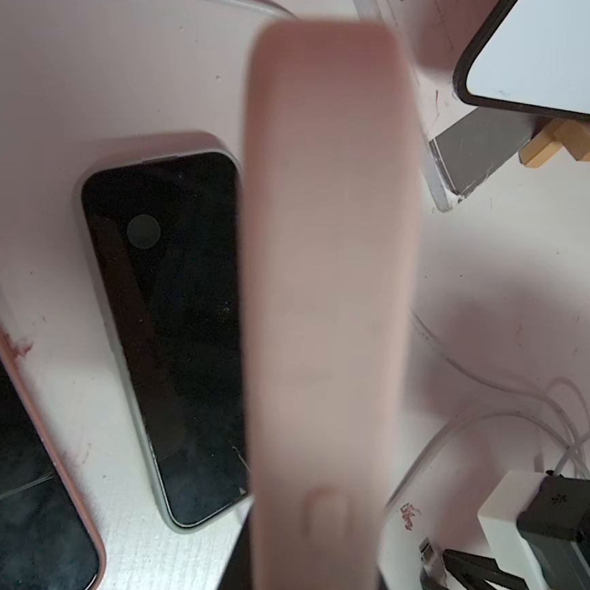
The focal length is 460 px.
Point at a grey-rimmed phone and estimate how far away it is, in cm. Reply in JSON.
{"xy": [173, 335], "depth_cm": 19.6}
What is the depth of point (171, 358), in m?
0.20
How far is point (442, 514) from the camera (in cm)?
29.0
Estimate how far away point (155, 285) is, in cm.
19.3
